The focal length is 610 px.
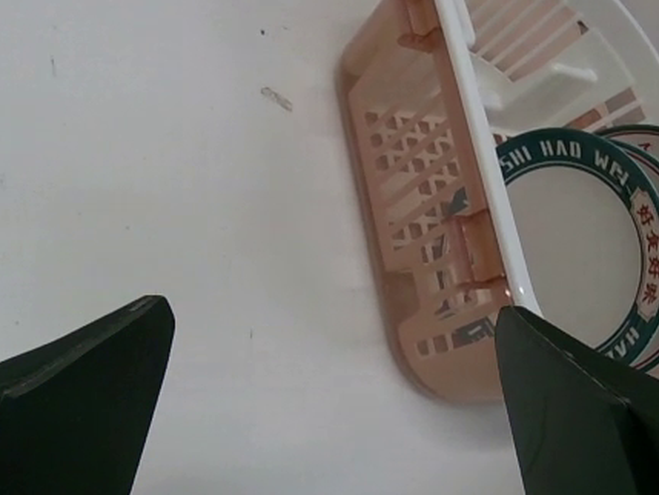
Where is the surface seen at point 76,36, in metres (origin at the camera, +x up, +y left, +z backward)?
(0.149, 0.178, -0.429)

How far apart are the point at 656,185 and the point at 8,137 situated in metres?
0.43

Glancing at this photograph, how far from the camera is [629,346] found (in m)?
0.39

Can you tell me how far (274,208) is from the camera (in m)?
0.47

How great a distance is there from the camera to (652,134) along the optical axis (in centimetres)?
47.8

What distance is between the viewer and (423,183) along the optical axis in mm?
434

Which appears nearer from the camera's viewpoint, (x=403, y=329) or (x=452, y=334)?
(x=452, y=334)

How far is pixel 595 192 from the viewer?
42.0 cm

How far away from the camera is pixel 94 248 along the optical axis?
0.39 meters

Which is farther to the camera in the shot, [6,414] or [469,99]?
[469,99]

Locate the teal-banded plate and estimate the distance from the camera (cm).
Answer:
(579, 255), 42.8 cm

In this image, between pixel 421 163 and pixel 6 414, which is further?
pixel 421 163

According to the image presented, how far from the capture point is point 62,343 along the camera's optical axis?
11.1cm

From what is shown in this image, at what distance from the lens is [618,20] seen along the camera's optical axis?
0.57 meters

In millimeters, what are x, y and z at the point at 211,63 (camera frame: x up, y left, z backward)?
(147, 94, -486)

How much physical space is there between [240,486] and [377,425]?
11.8 centimetres

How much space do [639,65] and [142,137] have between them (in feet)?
1.57

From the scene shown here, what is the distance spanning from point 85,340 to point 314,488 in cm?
33.8
